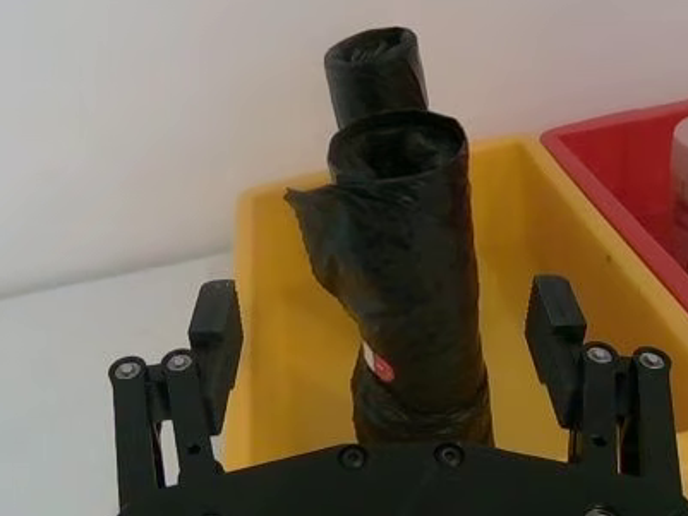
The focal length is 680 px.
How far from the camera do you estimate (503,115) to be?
0.474 m

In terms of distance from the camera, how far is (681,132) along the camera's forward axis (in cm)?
37.5

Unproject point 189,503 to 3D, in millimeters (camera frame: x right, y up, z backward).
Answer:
(-26, -42, -116)

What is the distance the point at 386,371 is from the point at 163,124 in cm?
29.7

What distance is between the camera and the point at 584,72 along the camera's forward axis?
0.457 meters

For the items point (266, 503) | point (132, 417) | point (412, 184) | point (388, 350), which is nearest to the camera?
point (266, 503)

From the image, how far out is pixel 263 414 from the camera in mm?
301

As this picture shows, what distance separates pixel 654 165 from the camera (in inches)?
17.80

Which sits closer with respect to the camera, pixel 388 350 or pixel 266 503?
pixel 266 503

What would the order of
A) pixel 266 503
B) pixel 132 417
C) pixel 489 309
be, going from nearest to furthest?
pixel 266 503 → pixel 132 417 → pixel 489 309

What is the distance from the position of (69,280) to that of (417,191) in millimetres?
417

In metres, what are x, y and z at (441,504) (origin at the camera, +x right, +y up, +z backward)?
(0.017, -0.042, -0.114)

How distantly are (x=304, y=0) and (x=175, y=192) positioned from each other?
0.165 metres

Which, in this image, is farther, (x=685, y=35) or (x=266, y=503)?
(x=685, y=35)

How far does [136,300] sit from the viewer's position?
1.637 feet

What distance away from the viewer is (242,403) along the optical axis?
0.275 m

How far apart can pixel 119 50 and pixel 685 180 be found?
0.348 metres

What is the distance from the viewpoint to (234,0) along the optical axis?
1.358ft

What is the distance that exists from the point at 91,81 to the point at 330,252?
300mm

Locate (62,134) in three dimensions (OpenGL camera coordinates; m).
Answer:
(-0.186, 0.082, -0.449)

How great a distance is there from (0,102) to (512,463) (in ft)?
1.369

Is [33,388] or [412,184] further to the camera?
[33,388]

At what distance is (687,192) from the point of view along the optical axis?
0.376m
